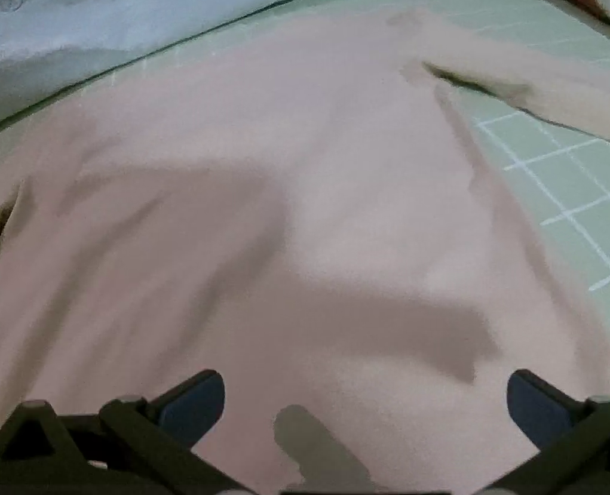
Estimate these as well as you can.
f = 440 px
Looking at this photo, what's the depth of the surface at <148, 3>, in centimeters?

I'd say 41.2 centimeters.

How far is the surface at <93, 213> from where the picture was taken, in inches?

About 11.2 inches from the camera.

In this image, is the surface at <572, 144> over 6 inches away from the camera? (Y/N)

Y.

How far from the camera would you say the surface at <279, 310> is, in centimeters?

Close to 20.9 centimeters.

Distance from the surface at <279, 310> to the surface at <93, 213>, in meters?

Best guess: 0.165 meters.

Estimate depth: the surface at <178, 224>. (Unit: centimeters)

Depth: 25.9 centimeters.

